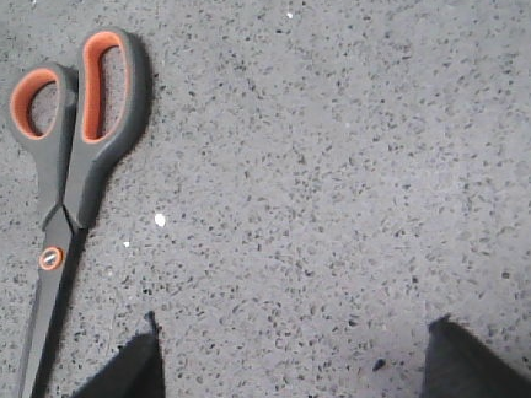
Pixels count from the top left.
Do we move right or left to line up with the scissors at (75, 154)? left
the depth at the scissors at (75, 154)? about 28.2 cm
